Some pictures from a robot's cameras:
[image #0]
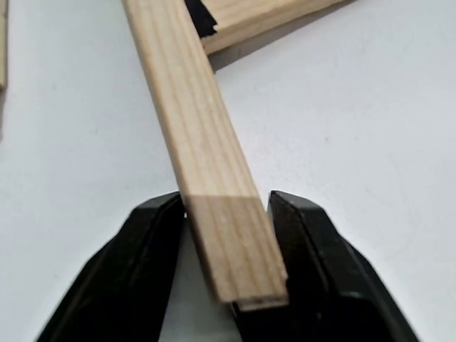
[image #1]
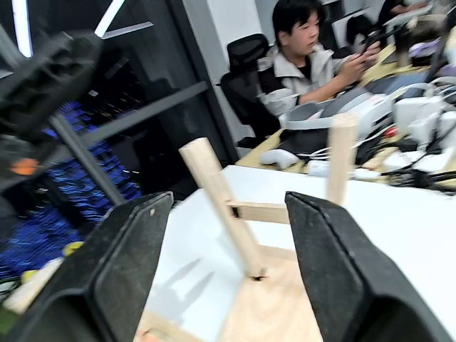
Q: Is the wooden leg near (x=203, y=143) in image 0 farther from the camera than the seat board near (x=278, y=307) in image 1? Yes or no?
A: no
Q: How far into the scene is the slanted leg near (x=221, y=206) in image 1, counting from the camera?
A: 27.9 centimetres
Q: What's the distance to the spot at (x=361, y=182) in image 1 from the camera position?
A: 43.2 centimetres
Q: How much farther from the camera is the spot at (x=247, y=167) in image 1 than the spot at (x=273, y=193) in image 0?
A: 57.3 centimetres
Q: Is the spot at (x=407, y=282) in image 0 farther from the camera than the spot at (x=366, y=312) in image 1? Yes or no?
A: yes
